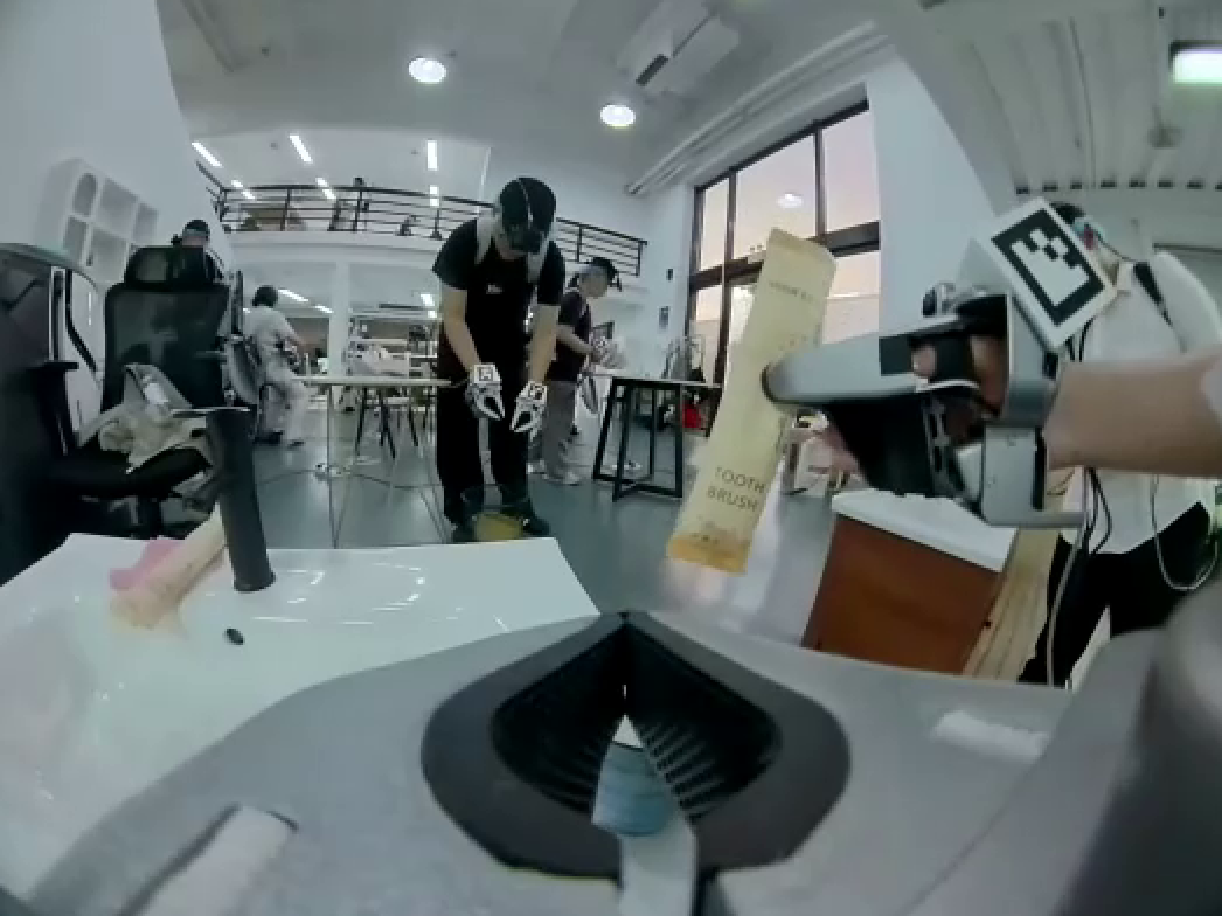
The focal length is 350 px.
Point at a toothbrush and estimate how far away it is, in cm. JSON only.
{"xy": [746, 410], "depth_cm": 19.3}
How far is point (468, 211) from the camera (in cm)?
487.2
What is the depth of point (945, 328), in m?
0.131
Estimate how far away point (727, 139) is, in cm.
422.3
